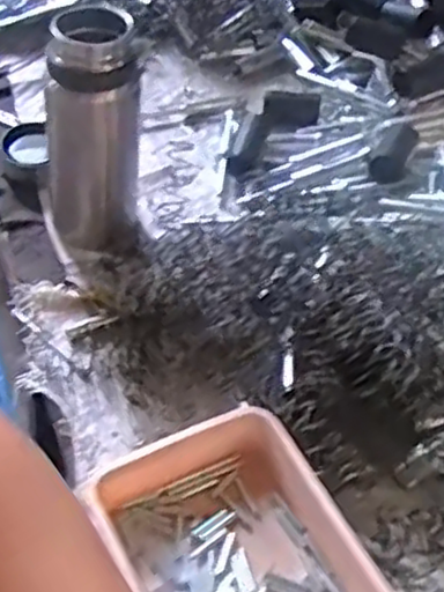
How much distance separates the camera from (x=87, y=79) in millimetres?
584

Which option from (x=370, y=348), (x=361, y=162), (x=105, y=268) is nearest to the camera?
(x=370, y=348)

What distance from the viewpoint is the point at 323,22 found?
3.104 ft

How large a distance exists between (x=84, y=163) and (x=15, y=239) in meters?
0.11

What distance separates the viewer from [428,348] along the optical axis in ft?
1.95

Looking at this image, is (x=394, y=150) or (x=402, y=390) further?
(x=394, y=150)

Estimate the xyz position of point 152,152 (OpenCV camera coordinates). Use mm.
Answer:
(-72, -149, 807)

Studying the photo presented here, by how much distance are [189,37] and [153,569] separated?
63.3 centimetres

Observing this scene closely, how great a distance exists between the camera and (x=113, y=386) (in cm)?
61.9

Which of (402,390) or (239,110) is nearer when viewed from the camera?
(402,390)

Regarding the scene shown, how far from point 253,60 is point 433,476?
53.4 cm

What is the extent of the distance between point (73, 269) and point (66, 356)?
9.1 cm

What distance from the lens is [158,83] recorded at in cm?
89.5

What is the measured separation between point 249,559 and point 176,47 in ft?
2.02

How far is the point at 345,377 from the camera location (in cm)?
57.9

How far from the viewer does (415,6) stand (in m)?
0.89

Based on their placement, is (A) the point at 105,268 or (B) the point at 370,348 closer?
(B) the point at 370,348

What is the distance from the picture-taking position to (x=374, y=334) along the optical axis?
1.861 ft

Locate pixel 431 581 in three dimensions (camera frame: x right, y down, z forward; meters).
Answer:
(0.128, 0.173, 0.536)

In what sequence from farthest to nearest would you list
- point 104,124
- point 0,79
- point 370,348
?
point 0,79, point 104,124, point 370,348

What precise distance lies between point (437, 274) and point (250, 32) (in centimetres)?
45.0

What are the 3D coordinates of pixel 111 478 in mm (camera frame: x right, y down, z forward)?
(-74, 118, 543)

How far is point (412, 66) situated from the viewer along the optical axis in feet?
2.76
